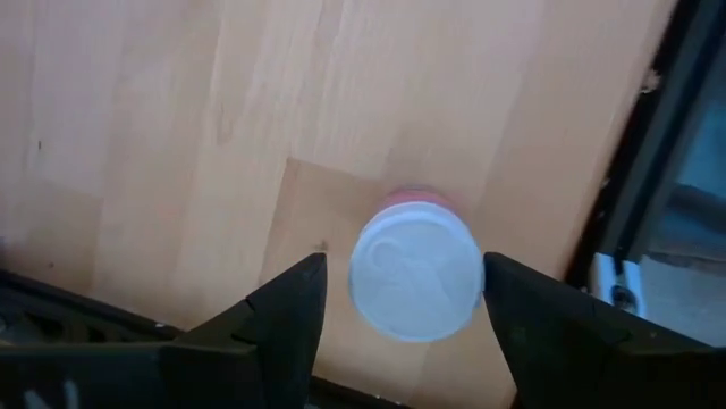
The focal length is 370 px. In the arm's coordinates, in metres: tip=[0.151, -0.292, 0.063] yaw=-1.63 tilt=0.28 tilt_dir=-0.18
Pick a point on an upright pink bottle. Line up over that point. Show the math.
Upright pink bottle: pixel (416, 270)
Where the gripper would land: (399, 271)
Gap right in the image: about 0.003 m
Gap up in the image: about 0.003 m
Image right, in the arm's axes = (cos(yaw), sin(yaw)) = (cos(-1.63), sin(-1.63)) = (-0.059, -0.998)
Image up, in the arm's axes = (-sin(yaw), cos(yaw)) = (0.998, -0.059)
Move = gap right * image right + gap up * image up = 0.003 * (-0.059, -0.998) + 0.003 * (0.998, -0.059) = (0.003, -0.003) m
Goal = tip + move = (0.151, -0.292) + (0.003, -0.003) = (0.154, -0.295) m
Length of the move = sqrt(0.003^2 + (-0.003)^2) = 0.004 m
Lined up before moving (within 0.02 m)? 0.004 < 0.02, so yes
